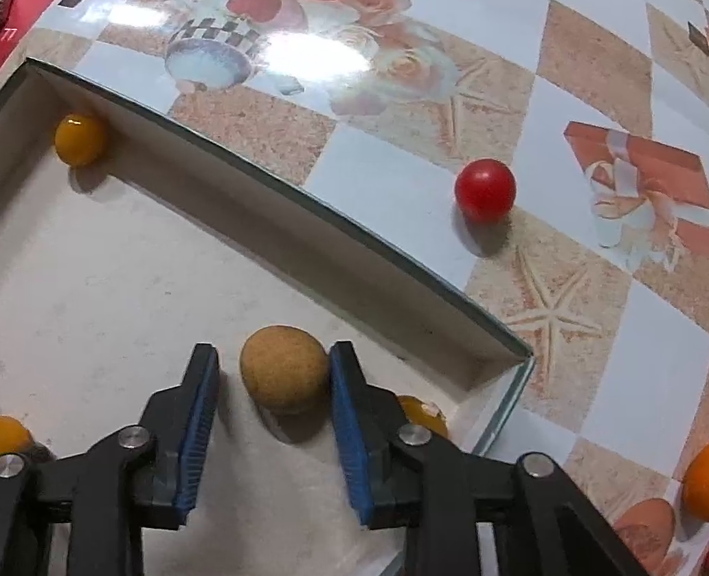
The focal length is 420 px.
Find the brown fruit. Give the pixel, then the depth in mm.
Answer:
(285,378), 109 mm

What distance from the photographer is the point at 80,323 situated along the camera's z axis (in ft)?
0.417

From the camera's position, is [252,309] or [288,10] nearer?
[252,309]

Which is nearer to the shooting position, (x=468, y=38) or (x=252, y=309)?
(x=252, y=309)

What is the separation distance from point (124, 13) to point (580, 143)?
221mm

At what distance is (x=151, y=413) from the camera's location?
82 mm

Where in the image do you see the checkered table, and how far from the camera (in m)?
[488,9], 0.160 m

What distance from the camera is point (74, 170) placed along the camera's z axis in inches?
5.43

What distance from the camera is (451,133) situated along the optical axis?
0.148 m

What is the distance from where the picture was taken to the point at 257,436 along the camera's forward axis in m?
0.126

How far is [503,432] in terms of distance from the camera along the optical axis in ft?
0.435

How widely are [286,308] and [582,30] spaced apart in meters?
0.195

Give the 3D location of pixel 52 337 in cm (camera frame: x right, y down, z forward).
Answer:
(-10.9, 2.1, 12.5)

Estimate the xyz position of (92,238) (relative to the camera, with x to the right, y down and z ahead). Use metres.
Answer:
(-0.096, -0.017, 0.133)

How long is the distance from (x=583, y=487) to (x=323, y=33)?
8.15 inches

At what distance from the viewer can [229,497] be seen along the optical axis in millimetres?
121

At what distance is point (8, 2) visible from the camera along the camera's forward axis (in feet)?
1.208

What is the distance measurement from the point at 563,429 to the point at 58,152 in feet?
0.701
